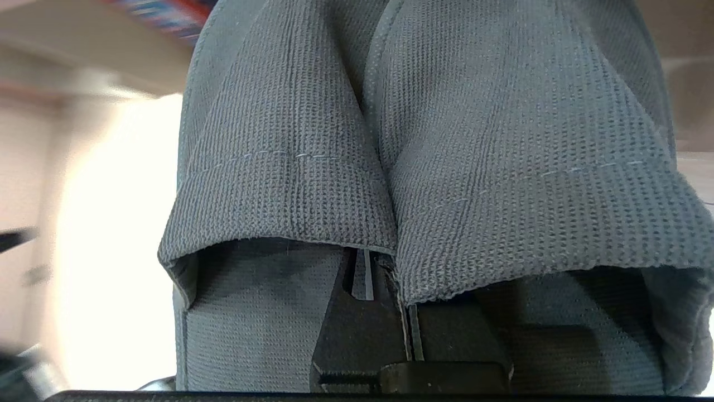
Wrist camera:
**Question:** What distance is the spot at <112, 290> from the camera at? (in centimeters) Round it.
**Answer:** I'd estimate 104 centimeters.

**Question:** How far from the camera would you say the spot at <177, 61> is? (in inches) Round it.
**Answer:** Approximately 27 inches.

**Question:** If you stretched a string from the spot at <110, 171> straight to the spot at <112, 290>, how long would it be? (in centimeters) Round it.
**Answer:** ~35 centimeters

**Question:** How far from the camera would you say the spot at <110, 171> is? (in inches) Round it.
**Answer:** Estimated at 42 inches.

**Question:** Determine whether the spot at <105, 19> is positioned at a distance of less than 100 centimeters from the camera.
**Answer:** yes

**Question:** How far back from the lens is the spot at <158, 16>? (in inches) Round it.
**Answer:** Its depth is about 25 inches.

